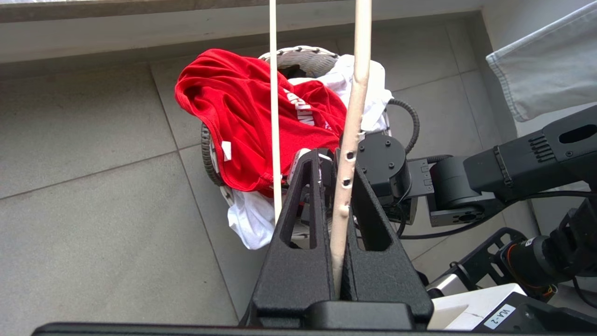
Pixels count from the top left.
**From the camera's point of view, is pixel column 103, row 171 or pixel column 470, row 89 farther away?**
pixel column 470, row 89

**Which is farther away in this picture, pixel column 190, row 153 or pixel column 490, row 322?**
pixel column 190, row 153

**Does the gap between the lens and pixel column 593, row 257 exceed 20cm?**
yes

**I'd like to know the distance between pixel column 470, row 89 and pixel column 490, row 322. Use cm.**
129.5cm

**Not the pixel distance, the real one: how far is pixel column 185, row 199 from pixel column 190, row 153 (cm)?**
12.1cm

